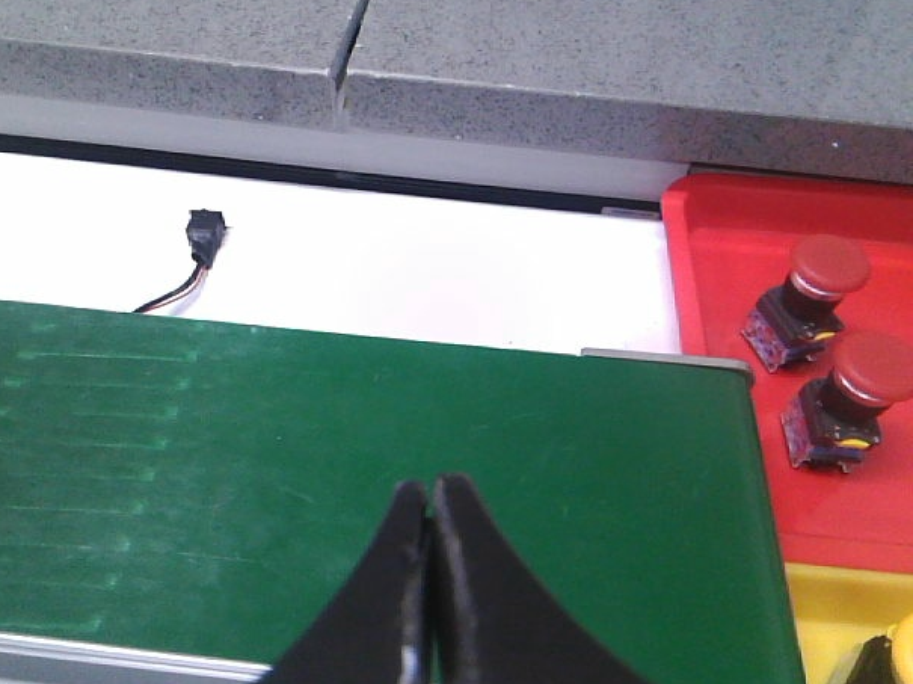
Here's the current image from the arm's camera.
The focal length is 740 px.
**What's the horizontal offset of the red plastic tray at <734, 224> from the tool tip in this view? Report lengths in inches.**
Best guess: 7.6 inches to the right.

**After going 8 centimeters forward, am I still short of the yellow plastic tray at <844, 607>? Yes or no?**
yes

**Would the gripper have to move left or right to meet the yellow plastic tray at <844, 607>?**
That's right.

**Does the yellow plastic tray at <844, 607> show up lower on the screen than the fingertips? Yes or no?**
Yes.

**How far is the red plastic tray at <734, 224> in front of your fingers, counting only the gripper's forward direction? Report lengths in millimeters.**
The red plastic tray at <734, 224>: 379 millimeters.

